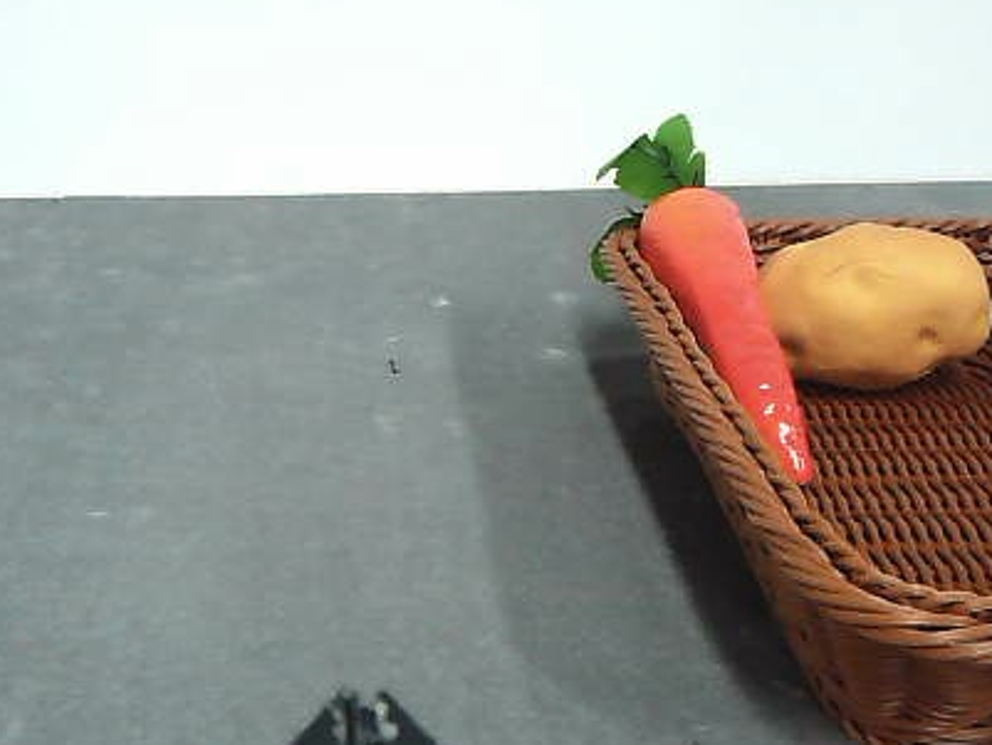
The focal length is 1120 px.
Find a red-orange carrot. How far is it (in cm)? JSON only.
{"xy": [693, 241], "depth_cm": 43.0}
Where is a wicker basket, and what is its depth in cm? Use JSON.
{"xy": [941, 488], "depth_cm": 38.6}
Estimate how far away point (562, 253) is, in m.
0.62
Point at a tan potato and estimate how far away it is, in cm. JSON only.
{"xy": [874, 303], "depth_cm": 41.7}
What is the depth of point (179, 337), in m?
0.53
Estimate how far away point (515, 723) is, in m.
0.30
